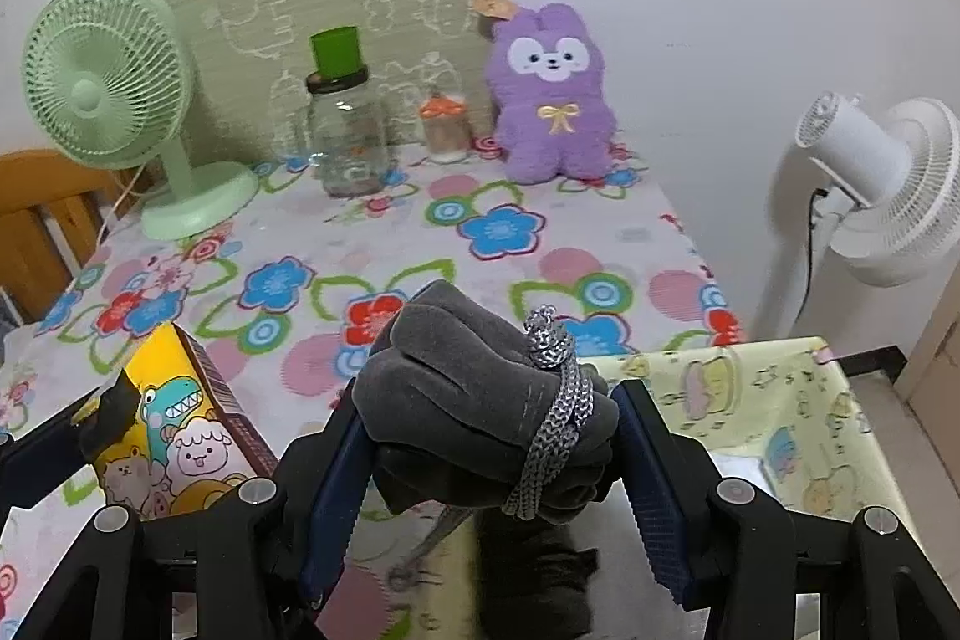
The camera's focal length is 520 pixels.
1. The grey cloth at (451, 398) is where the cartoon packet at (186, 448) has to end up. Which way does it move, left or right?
right
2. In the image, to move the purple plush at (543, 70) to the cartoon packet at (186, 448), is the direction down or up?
down
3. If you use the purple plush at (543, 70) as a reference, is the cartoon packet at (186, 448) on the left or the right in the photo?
left
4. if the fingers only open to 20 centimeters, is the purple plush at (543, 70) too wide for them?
nope
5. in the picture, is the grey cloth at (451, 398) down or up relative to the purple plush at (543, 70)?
down
